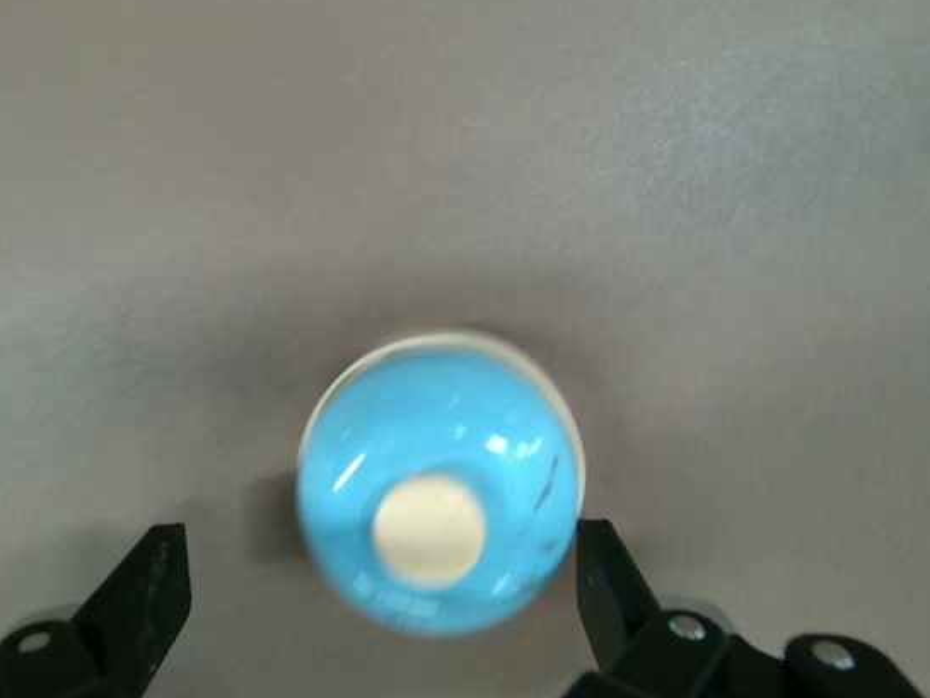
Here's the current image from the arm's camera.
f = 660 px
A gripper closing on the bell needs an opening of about 6cm.
